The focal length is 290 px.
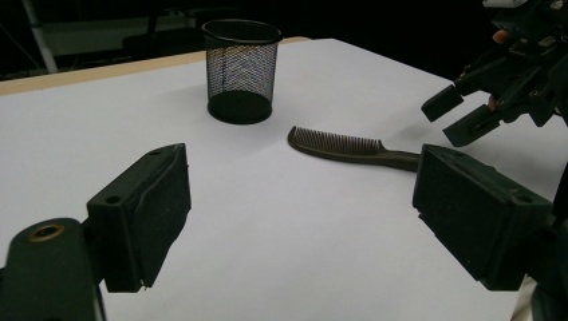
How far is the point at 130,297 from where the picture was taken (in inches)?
7.02

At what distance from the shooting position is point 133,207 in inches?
2.68

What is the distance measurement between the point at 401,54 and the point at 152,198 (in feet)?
4.555

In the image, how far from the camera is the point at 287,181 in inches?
11.01

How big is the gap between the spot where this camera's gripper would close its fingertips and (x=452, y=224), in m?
0.051

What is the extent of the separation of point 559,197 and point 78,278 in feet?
1.422

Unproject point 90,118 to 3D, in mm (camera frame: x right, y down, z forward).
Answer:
(-218, -48, 325)

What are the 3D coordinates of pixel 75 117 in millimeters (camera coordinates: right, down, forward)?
(-235, -49, 325)

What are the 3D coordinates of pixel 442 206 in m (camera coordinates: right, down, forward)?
(0.049, 0.014, 0.090)

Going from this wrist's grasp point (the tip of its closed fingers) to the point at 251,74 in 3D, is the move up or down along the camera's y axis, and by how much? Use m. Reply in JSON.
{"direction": "up", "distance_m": 0.096}

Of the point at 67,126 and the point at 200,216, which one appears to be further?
the point at 67,126

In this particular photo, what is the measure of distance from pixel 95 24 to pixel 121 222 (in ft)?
5.748

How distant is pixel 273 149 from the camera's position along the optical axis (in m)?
0.320

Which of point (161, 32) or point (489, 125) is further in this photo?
point (161, 32)

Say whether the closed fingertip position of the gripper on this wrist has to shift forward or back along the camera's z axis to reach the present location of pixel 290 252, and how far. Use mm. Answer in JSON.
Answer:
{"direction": "forward", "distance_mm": 106}

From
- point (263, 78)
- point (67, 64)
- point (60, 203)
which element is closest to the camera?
point (60, 203)

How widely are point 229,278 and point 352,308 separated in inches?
3.29

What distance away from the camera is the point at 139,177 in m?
0.076

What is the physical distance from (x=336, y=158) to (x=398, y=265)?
12.9 centimetres

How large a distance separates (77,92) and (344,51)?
504 millimetres

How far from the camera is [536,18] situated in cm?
24.2

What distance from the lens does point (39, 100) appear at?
343 millimetres

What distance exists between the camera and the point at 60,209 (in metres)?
0.224

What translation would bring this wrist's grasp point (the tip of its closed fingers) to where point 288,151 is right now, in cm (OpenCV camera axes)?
(-0.5, -1.1, 20.6)

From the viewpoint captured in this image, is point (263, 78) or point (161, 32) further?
point (161, 32)

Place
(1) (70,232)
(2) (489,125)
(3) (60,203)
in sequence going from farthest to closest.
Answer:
(2) (489,125) > (3) (60,203) > (1) (70,232)

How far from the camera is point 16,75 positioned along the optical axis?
1.519m
